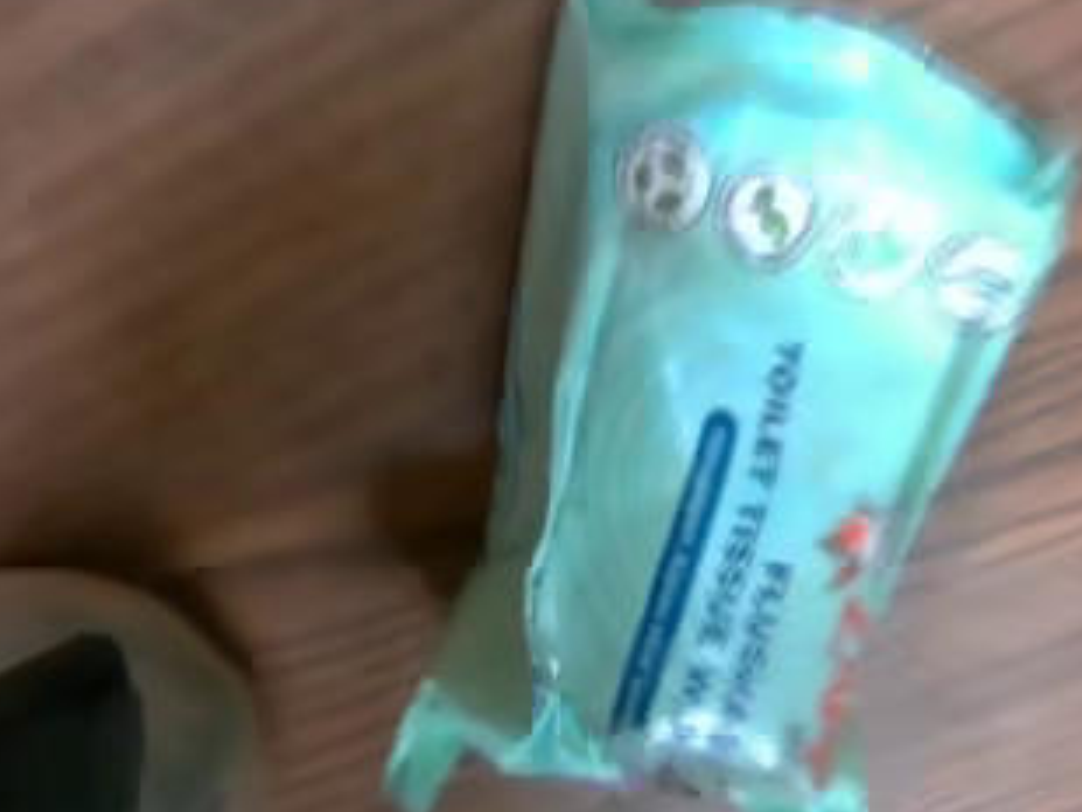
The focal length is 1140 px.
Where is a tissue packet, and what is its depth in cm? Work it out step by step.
Pixel: (754, 411)
Edges: (662, 786), (834, 14)
Size in pixels = sqrt((834 - 662)^2 + (786 - 14)^2) = 791 px
Actual size ≈ 10.7 cm
Distance from the camera = focal length * actual size / size in pixels = 1140 * 10.7 / 791 = 15.4 cm
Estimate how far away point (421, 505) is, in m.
0.177
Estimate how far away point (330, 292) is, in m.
0.167
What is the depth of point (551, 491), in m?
0.147
